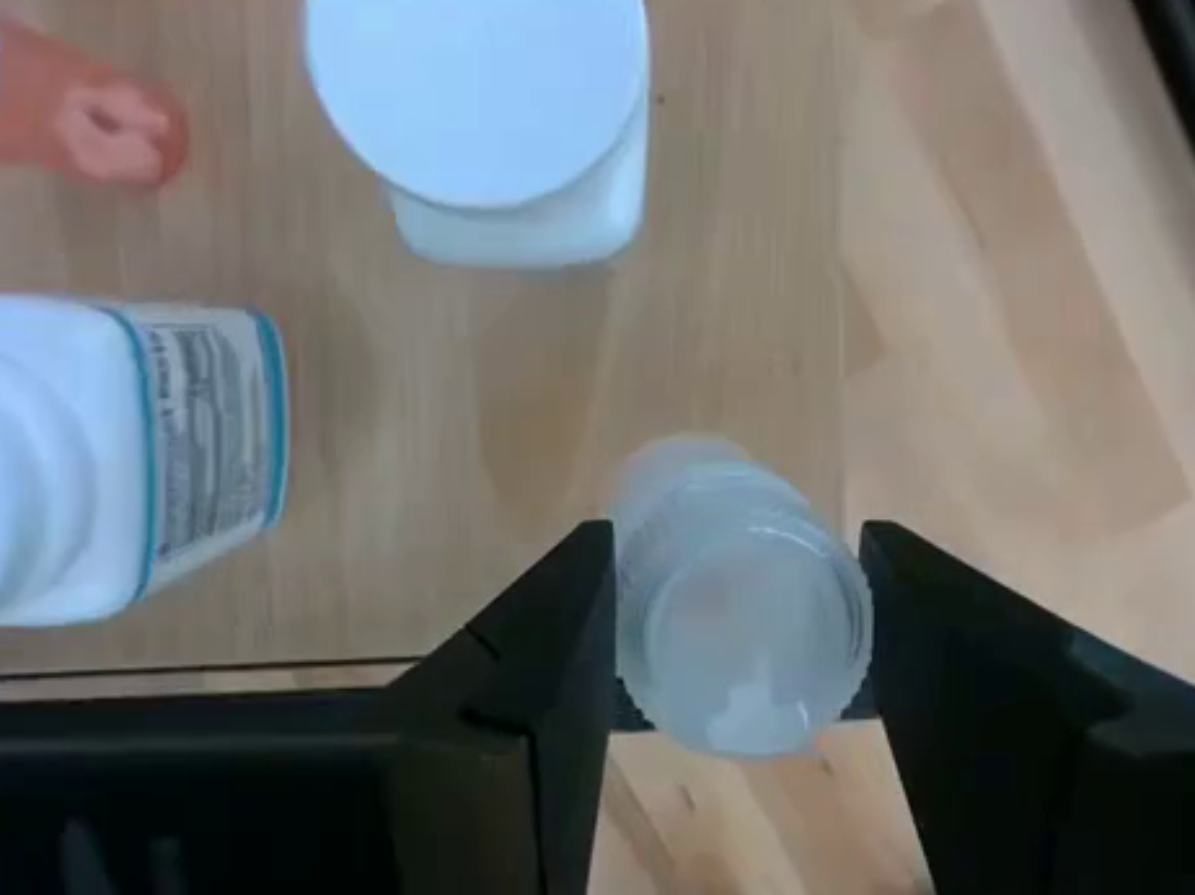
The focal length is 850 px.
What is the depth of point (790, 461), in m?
0.214
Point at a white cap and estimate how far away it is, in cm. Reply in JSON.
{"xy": [474, 58], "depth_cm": 9.4}
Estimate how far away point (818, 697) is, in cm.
9.4
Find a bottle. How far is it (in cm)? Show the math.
Pixel: (73, 425)
Edge pixels: (73, 301), (73, 622)
Size in pixels = 622 - 301 = 321 px
True size ~ 5.0 cm
Depth = focal length * true size / size in pixels = 850 * 5.0 / 321 = 13.2 cm
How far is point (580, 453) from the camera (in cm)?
20.9
